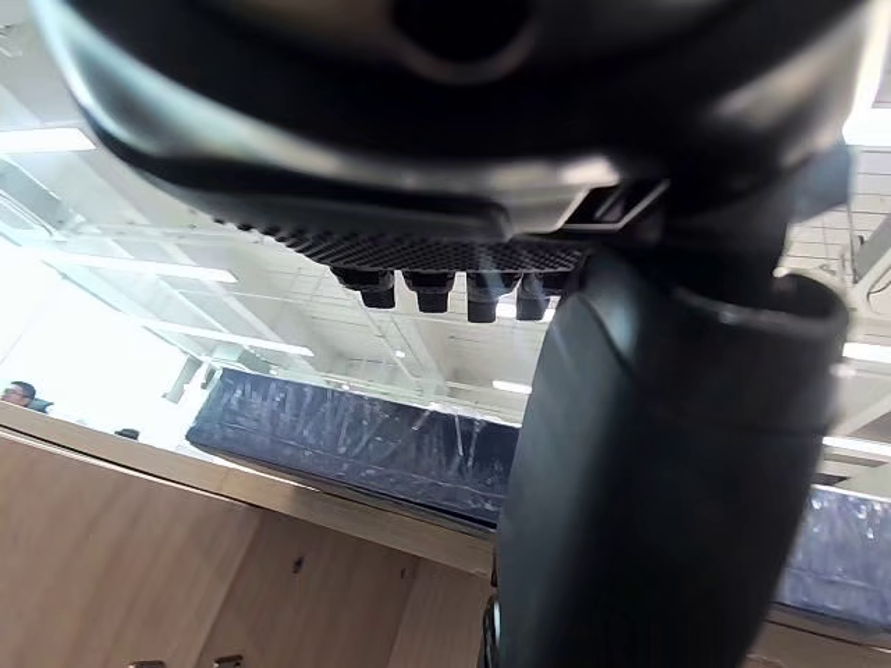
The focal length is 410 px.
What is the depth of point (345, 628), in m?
0.358
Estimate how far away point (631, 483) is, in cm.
4.7
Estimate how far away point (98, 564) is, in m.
0.182
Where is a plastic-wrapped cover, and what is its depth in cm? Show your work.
Pixel: (443, 462)
Edges: (341, 481), (364, 396)
Size in the image = √((364 - 341)² + (481 - 396)²) = 88 px
Actual size ≈ 3.4 cm
Depth = focal length × actual size / size in the image = 410 × 3.4 / 88 = 15.8 cm
